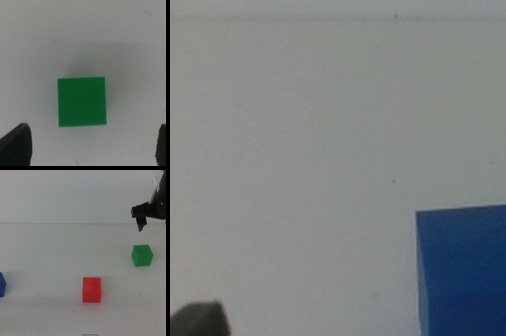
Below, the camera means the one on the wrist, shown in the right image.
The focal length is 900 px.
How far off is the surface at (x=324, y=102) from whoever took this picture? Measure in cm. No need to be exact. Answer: 55 cm.
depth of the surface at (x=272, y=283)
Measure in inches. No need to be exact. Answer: 16 in.
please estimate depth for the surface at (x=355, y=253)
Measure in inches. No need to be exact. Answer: 16 in.
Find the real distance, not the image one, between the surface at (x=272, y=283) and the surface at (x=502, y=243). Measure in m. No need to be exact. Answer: 0.12 m.
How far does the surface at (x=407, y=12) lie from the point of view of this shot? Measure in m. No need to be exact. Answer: 0.63 m.
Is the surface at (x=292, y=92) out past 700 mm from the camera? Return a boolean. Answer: False
